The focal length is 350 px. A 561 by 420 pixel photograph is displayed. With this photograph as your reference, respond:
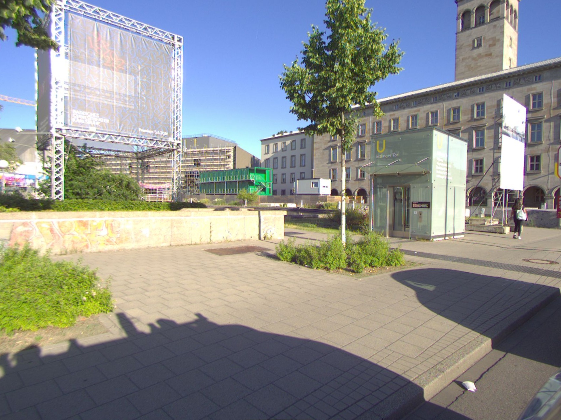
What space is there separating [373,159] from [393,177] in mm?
1250

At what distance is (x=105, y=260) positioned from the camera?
714 centimetres

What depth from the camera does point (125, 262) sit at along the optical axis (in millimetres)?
6943

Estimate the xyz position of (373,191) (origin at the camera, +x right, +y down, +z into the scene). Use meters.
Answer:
(4.01, -0.76, 15.01)

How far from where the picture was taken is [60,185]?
13.6 metres

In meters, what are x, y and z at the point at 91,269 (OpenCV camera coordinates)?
(-3.41, 1.03, 6.29)

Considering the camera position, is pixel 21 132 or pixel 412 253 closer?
pixel 412 253

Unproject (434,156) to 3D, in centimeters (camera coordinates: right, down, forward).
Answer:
(588, -195, 1325)

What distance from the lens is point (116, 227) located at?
853 cm

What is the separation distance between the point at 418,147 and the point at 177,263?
1053cm

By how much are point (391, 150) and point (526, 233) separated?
8881mm

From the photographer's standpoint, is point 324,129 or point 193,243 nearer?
point 324,129

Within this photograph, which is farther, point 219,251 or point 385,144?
point 385,144

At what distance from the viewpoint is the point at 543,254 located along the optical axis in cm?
971

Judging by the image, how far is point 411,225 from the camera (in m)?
13.9

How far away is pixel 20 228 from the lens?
7272 mm

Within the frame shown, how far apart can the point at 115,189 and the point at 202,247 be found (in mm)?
8004

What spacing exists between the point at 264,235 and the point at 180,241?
3.00m

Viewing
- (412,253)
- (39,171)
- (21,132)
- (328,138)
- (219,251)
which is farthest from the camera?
(328,138)

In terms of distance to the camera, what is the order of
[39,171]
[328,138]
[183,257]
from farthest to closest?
[328,138], [39,171], [183,257]

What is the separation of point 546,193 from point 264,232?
5434 cm

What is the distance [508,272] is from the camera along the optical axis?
7298 millimetres

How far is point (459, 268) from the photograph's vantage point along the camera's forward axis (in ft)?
24.8
